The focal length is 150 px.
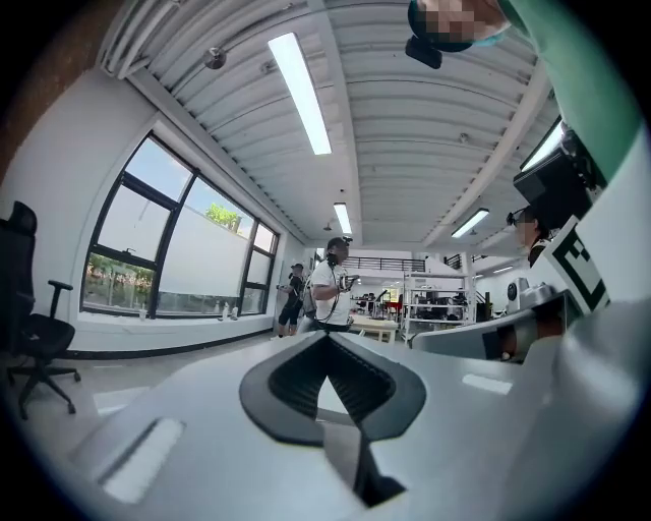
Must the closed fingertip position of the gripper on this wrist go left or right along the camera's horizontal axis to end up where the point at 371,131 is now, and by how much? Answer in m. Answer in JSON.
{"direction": "right", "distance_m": 0.538}

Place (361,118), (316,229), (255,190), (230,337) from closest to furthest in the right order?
(361,118), (230,337), (255,190), (316,229)

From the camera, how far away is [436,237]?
3404 millimetres

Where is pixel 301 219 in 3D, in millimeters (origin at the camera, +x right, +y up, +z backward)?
(-578, 984, -3851)

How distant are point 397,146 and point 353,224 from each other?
2.243 meters

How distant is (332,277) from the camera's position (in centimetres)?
132.6

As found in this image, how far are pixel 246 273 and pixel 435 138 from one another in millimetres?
3849

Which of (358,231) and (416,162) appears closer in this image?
(416,162)

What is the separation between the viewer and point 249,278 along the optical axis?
3.209 metres

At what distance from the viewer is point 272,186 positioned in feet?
8.714

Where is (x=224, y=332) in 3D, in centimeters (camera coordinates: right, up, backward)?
(-169.0, -127.0, -217.9)

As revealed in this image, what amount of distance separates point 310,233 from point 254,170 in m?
2.705

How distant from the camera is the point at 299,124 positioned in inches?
56.35

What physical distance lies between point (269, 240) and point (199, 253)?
1.953 m

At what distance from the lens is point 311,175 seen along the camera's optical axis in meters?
2.293

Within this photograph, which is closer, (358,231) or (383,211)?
(383,211)

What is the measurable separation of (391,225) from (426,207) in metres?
1.044

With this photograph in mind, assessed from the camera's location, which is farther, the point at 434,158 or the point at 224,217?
the point at 224,217

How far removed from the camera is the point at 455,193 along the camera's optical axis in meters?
2.062

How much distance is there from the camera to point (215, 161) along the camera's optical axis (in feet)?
5.713

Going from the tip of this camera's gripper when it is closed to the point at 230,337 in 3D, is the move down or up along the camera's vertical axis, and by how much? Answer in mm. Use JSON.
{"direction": "down", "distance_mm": 1368}

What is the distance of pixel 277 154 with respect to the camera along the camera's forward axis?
6.225 ft

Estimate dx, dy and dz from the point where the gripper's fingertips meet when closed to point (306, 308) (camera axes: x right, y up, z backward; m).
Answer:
(-0.177, -0.446, -1.327)

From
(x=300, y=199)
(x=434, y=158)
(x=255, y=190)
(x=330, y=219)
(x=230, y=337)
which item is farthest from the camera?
(x=330, y=219)

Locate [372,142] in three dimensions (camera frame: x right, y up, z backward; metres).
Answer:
(0.597, 1.406, -1.577)

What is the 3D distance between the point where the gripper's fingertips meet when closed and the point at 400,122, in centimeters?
205.1

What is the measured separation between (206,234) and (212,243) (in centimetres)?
18.3
